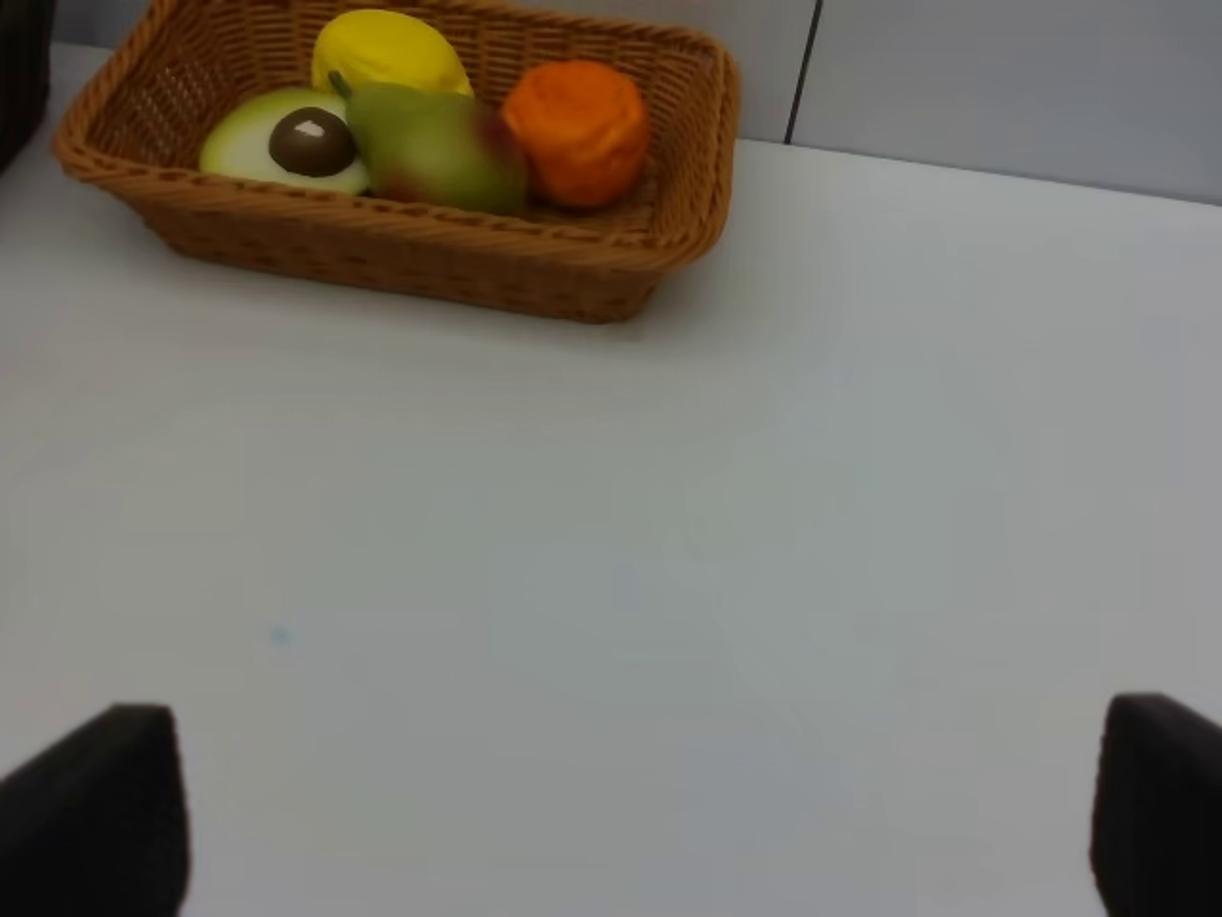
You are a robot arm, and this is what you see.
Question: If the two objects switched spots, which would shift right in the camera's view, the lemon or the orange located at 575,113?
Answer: The lemon

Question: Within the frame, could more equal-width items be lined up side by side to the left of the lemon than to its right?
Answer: No

